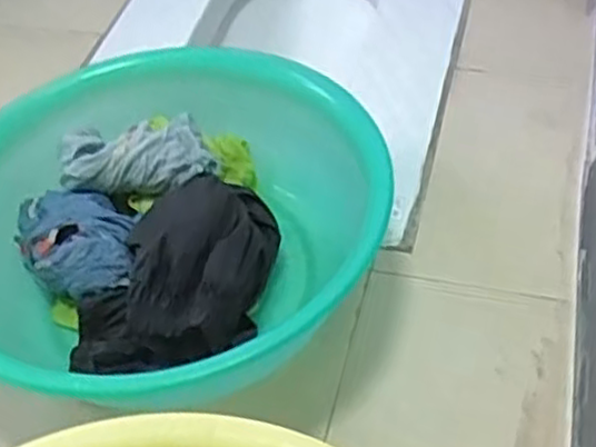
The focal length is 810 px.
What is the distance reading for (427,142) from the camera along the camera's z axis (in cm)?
81.9

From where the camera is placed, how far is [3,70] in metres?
0.95

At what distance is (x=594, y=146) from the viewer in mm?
788

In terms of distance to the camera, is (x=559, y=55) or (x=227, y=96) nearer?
(x=227, y=96)

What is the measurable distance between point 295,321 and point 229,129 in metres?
0.29

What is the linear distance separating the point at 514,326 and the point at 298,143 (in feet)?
0.81

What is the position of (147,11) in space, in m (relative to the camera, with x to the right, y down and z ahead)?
(-0.188, -0.264, 1.006)

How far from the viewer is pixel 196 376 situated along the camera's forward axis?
52.1 cm

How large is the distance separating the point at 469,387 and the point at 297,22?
53.3 centimetres

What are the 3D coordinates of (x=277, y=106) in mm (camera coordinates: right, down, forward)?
(-19, -108, 742)

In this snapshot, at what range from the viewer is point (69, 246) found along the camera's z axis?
0.67m

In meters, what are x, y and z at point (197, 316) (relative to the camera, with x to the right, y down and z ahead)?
(-0.075, 0.070, 0.606)

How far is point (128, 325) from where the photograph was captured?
2.093 ft

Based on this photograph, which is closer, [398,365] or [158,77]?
[398,365]

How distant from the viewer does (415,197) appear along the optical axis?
76.9 centimetres

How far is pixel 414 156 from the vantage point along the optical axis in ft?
2.66

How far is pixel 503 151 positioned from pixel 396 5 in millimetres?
293

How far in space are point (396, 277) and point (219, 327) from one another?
17.9 cm

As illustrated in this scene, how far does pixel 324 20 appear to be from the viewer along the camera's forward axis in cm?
98.3

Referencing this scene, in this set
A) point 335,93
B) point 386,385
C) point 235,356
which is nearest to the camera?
point 235,356

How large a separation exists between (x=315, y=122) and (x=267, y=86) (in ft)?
0.20

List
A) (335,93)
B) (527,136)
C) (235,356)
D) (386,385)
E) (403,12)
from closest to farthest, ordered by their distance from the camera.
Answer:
(235,356), (386,385), (335,93), (527,136), (403,12)
